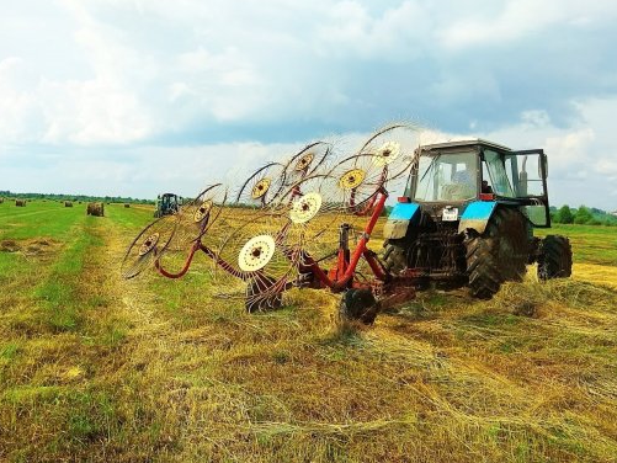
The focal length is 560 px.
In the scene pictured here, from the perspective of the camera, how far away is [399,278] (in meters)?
7.13

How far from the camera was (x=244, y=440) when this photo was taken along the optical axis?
330 centimetres

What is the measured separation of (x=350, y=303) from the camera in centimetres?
584

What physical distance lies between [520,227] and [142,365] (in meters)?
5.48

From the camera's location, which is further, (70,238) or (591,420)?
(70,238)

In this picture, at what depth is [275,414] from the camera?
3653 millimetres

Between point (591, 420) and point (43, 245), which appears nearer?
point (591, 420)

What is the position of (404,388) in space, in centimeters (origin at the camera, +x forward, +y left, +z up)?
(418, -72, -118)

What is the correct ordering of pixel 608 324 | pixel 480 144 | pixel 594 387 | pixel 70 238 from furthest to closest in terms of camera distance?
pixel 70 238 → pixel 480 144 → pixel 608 324 → pixel 594 387

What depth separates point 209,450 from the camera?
3182mm

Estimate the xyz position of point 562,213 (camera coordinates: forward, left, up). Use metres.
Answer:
(52.15, -23.90, 1.68)

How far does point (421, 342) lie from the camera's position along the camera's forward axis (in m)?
5.47

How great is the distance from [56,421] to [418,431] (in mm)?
2220

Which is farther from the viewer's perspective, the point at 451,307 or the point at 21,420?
the point at 451,307

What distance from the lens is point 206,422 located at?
3.54 meters

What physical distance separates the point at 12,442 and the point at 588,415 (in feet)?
11.7

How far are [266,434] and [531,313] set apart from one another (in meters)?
4.43

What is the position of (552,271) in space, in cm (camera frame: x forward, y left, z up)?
(894, -394, -65)

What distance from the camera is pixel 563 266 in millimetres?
8946

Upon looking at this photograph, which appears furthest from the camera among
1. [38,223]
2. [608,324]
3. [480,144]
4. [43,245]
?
[38,223]

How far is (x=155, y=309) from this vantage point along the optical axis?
719 cm

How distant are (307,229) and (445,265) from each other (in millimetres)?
2707

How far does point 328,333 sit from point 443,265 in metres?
2.78
